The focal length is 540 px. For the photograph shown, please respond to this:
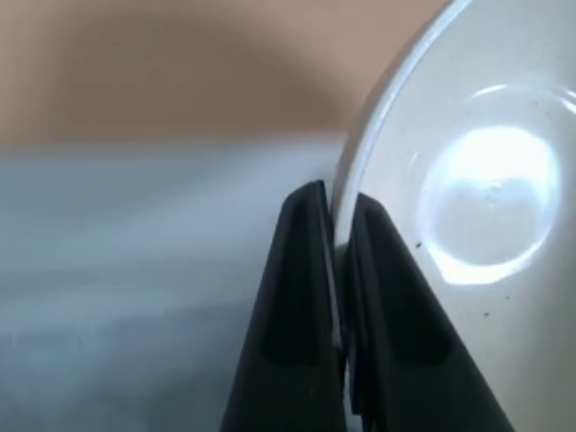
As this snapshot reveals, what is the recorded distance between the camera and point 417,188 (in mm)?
155

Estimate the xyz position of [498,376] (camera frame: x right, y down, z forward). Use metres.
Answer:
(0.064, 0.049, 0.160)

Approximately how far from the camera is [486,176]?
0.162m

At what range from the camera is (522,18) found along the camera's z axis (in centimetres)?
13.5

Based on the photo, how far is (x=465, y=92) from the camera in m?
0.147

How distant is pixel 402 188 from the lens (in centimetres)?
15.1

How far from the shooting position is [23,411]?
0.809 meters

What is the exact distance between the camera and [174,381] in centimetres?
88.8

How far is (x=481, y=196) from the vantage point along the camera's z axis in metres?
0.163

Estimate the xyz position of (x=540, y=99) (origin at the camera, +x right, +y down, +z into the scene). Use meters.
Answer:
(0.074, -0.034, 0.156)

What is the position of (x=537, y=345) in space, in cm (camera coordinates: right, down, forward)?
(7.8, 4.0, 16.3)

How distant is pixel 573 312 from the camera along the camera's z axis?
164 millimetres
